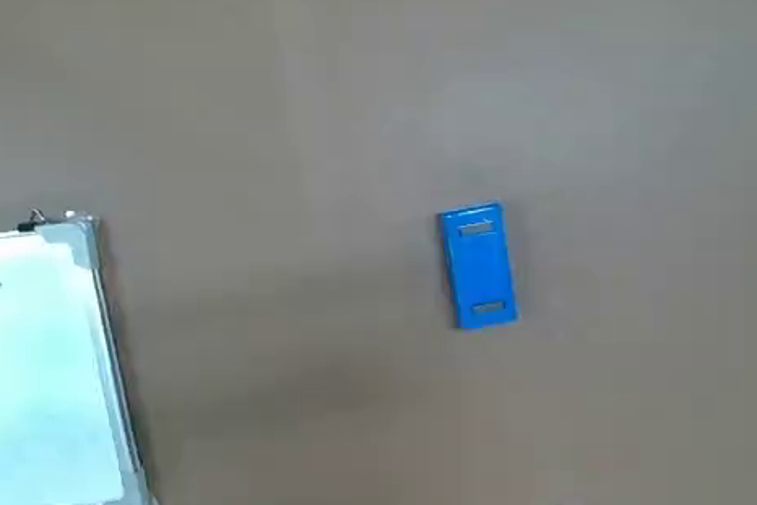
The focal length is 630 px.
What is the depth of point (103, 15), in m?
0.56
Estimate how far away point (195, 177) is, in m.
0.58
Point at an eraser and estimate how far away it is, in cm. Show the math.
Location: (476, 265)
Endpoints: (469, 207), (489, 327)
Apparent size = √((489 - 469)² + (327 - 207)²) = 122 px
Real size ≈ 11.0 cm
Depth = focal length × real size / apparent size = 630 × 11.0 / 122 = 56.8 cm
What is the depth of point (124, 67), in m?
0.57
